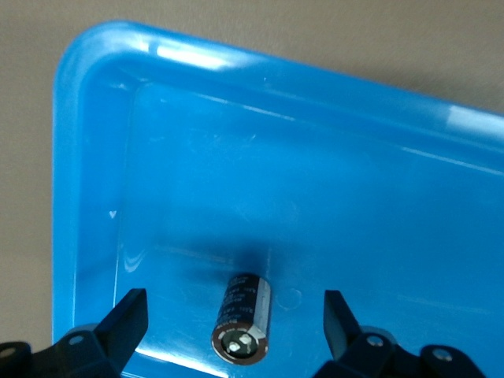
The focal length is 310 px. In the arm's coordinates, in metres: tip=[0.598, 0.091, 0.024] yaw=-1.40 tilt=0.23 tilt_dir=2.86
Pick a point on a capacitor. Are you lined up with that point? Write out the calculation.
Capacitor: pixel (245, 319)
Where the gripper would land: (235, 307)
Offset right in the image ≈ 0.006 m
Offset up in the image ≈ 0.000 m
Image right, in the arm's axes = (cos(yaw), sin(yaw)) = (cos(-1.40), sin(-1.40)) = (0.170, -0.985)
Image up, in the arm's axes = (-sin(yaw), cos(yaw)) = (0.985, 0.170)
Move = offset right × image right + offset up × image up = 0.006 × (0.170, -0.985) + 0.000 × (0.985, 0.170) = (0.001, -0.006) m
Goal = tip + move = (0.598, 0.091) + (0.001, -0.006) = (0.599, 0.085) m
Distance to move = √(0.001² + (-0.006)²) = 0.006 m
Lined up (within 0.02 m)? 0.006 < 0.02, so yes
